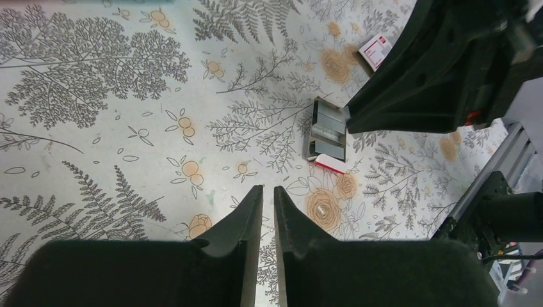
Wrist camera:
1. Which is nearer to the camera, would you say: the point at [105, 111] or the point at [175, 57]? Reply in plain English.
It looks like the point at [105, 111] is nearer.
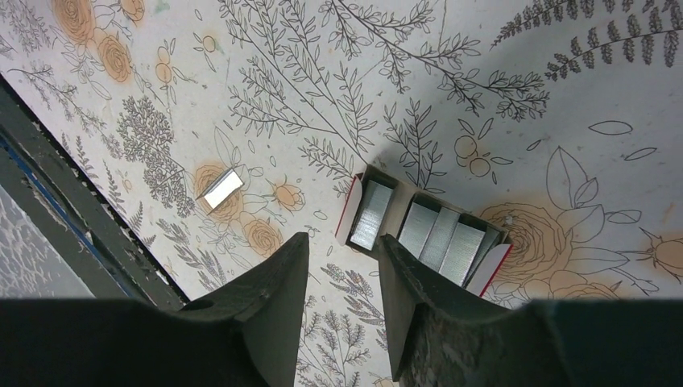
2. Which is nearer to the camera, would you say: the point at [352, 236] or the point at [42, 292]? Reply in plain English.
It looks like the point at [352, 236] is nearer.
